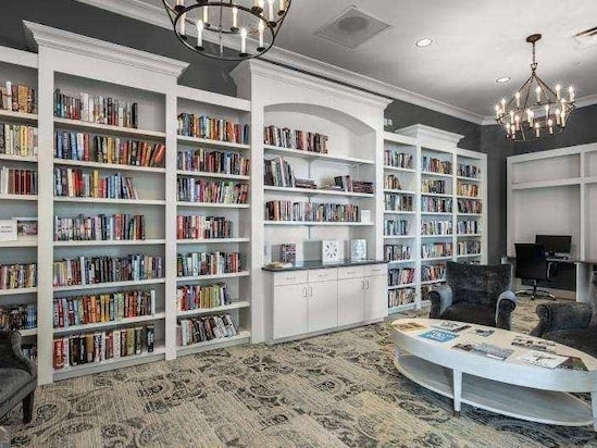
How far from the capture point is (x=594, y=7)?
11.7 ft

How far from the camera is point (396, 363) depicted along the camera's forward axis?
121 inches

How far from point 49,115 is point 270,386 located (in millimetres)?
2775

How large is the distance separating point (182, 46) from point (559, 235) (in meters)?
6.58

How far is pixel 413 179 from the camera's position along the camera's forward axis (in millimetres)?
5639

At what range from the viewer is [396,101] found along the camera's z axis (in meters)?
5.79

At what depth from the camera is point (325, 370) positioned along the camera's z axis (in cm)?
326

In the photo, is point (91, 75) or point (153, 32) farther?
point (153, 32)

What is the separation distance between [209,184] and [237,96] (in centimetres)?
114

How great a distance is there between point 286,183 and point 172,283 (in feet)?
5.48

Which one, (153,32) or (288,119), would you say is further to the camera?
(288,119)

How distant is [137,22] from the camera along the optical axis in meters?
3.58

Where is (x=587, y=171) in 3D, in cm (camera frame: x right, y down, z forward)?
(470, -86, 609)

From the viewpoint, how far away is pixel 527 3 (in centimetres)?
349

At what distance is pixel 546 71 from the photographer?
16.5ft

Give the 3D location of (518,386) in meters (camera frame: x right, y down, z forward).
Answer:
(1.54, 1.14, 2.62)

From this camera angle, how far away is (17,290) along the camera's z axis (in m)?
2.79

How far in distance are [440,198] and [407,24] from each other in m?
3.06

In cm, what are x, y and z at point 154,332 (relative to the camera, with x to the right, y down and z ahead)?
(-141, 106, 361)

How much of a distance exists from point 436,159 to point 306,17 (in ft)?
10.8

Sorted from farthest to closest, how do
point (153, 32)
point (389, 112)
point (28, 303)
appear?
point (389, 112) > point (153, 32) > point (28, 303)

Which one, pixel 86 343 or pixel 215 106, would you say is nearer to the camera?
pixel 86 343

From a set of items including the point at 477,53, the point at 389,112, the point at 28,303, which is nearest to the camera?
the point at 28,303
